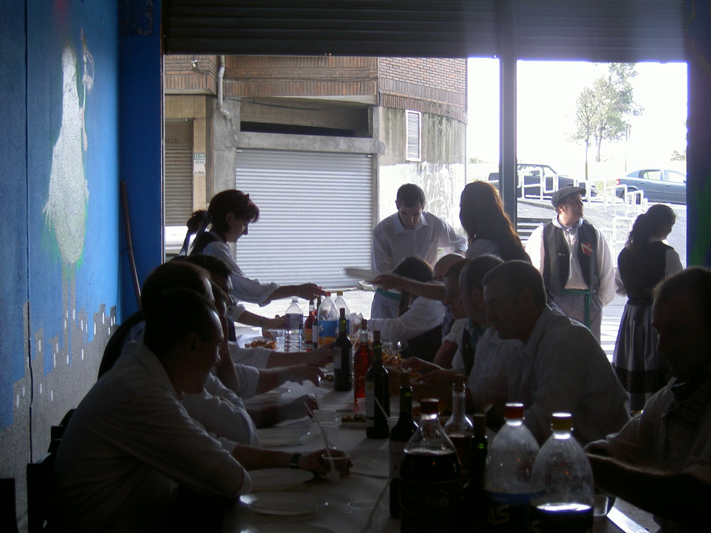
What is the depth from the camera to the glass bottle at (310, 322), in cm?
596.3
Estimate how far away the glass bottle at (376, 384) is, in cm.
353.5
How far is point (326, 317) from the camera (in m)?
5.83
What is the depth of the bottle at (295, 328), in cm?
566.4
